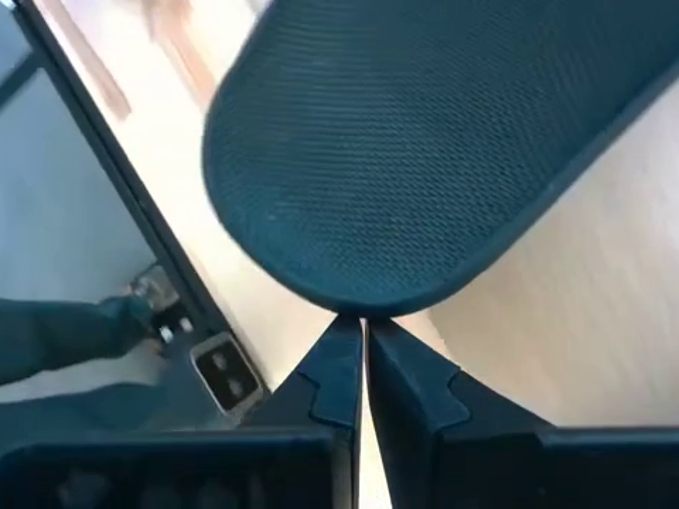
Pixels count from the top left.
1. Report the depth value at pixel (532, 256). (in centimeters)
Maybe 25.6 centimeters.
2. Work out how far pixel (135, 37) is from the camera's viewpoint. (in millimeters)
It's about 307 millimeters away.
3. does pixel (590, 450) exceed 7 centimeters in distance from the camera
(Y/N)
N
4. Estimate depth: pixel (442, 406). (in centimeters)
Around 6.5 centimeters.
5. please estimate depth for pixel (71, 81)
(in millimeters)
The depth is 321 millimeters.
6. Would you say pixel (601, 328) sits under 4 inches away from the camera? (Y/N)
N
